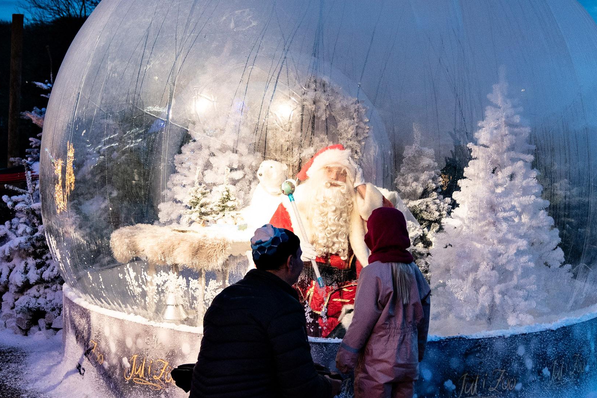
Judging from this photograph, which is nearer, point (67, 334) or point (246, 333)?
point (246, 333)

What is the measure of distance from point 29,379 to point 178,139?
277 cm

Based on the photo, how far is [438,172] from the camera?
4.77 m

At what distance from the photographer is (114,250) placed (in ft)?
18.0

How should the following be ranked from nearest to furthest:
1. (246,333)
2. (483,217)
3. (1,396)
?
(246,333) → (483,217) → (1,396)

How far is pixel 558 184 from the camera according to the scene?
514 centimetres

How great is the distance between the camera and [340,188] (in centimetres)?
478

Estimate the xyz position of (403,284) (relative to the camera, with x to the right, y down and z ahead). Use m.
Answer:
(0.59, 0.48, 4.26)

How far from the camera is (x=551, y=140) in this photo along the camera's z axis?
5.11 metres

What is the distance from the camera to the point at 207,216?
4964mm

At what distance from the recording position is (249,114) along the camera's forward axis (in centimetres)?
480

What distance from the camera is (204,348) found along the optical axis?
3.96 meters

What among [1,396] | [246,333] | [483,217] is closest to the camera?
[246,333]

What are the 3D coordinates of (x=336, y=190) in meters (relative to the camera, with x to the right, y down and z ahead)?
(0.24, -0.05, 4.79)

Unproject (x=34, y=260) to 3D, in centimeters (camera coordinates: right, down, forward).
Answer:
(-275, 63, 811)

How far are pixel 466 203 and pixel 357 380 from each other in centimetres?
135

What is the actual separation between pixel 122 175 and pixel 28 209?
11.2 feet

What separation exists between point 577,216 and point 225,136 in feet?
8.34

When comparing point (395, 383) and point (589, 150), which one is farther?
point (589, 150)

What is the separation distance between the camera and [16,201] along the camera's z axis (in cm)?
859

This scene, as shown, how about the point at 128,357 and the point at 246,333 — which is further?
the point at 128,357

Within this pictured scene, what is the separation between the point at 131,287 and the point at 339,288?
60.4 inches

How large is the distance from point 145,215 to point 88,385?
1.66 meters
